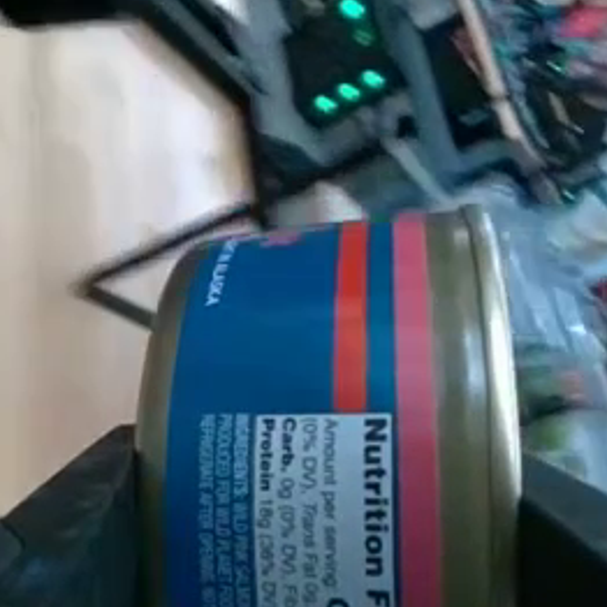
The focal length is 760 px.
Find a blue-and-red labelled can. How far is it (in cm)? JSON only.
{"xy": [330, 445], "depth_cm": 8.4}
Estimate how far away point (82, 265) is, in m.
0.41
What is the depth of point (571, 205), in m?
3.75
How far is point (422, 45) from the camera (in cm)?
342.5
